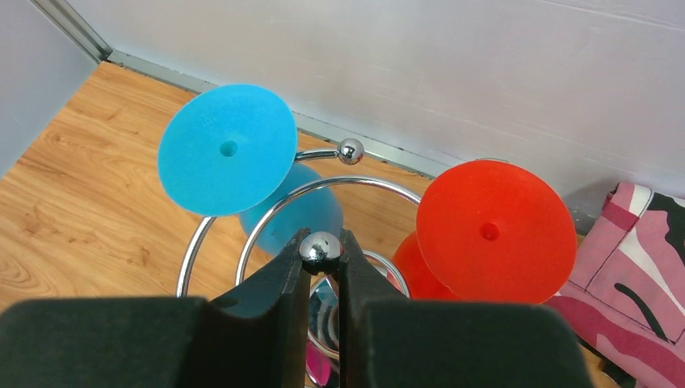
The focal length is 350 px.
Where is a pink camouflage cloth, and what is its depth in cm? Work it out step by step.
Position in the image: (619, 299)
Endpoints: (615, 189), (615, 364)
Apparent span = 364 − 189 = 175 px
Real span ≈ 16.1 cm
Distance = focal length × real span / apparent span = 350 × 16.1 / 175 = 32.2 cm
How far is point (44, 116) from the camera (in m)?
0.586
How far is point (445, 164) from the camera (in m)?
0.460
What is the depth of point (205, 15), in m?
0.409
